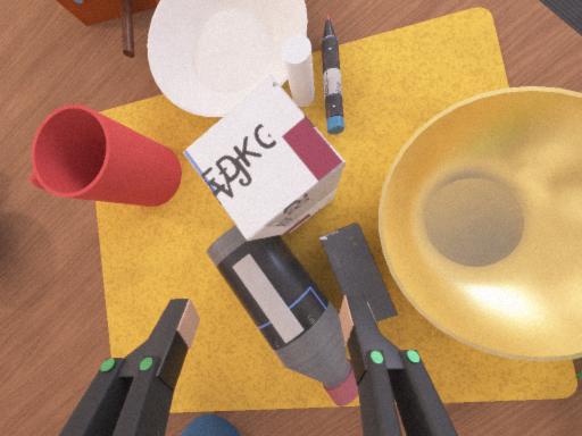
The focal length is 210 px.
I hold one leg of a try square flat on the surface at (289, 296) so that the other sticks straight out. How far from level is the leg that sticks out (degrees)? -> 62°
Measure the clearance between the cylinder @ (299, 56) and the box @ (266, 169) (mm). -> 54 mm
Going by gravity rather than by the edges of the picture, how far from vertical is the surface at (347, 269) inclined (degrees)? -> 90°
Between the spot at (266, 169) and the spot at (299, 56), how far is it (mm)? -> 122 mm
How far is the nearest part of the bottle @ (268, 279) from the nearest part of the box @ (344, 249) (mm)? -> 9 mm
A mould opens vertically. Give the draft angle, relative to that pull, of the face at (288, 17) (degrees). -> 56°
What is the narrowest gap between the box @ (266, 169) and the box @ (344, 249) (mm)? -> 21 mm
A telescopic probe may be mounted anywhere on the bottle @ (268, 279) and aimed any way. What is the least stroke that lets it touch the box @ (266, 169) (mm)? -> 5 mm
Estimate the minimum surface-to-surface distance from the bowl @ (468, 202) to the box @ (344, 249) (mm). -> 10 mm
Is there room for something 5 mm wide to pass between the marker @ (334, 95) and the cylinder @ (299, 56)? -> Yes
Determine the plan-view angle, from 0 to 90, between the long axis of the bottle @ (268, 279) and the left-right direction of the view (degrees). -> 52°
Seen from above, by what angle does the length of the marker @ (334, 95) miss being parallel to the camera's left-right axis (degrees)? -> 87°
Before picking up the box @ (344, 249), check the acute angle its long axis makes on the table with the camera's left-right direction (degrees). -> 68°
